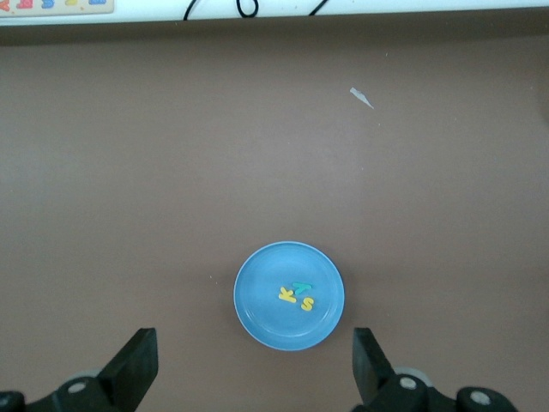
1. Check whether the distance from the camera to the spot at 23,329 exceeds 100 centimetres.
no
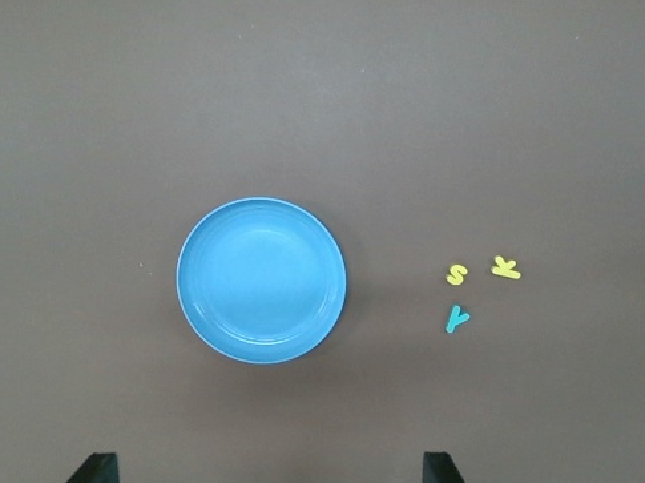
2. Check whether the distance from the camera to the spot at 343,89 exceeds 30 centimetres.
yes
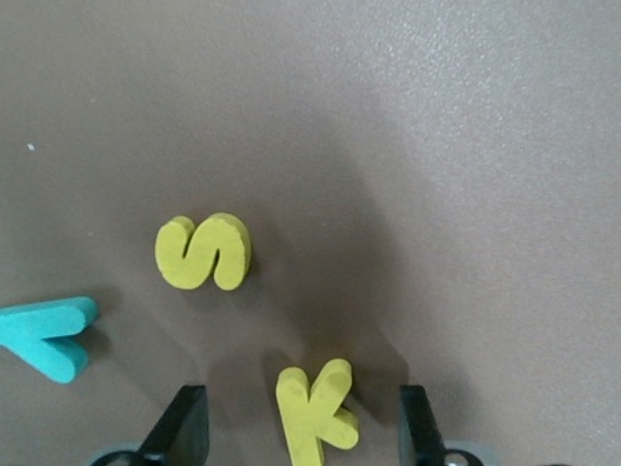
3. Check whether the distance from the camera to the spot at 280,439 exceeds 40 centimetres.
no
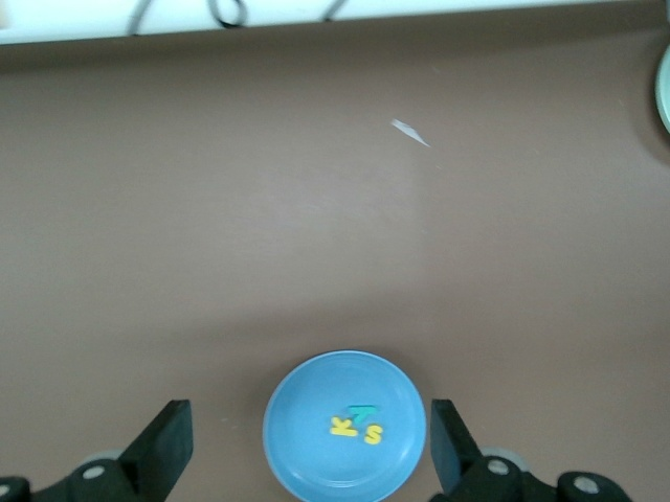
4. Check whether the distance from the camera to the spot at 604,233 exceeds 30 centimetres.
yes
